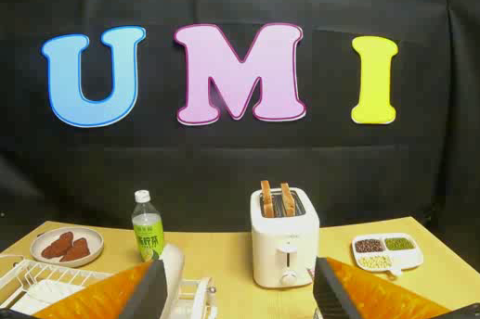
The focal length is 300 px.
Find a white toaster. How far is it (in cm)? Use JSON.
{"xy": [285, 236], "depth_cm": 49.1}
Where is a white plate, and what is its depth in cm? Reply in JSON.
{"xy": [83, 232], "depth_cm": 71.9}
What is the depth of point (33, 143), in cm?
78.3
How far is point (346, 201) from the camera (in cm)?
88.4
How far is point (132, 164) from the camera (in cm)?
81.2
